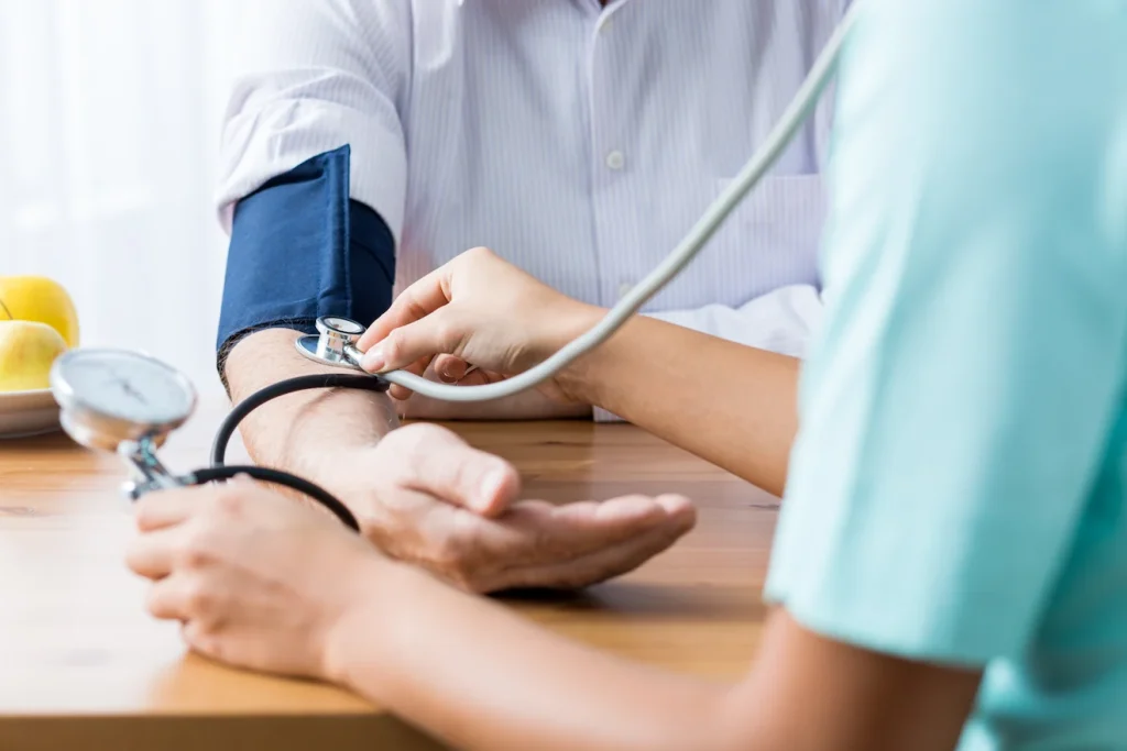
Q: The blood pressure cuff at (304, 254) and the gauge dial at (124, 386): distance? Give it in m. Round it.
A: roughly 0.43 metres
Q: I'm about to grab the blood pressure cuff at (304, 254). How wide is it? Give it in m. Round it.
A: roughly 0.15 metres
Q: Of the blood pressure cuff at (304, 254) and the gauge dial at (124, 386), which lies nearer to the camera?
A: the gauge dial
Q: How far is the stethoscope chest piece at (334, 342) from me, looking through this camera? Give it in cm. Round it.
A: roughly 118 centimetres
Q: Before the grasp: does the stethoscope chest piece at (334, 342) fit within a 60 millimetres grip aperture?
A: yes
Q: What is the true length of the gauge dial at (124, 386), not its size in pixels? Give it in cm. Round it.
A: roughly 7 centimetres
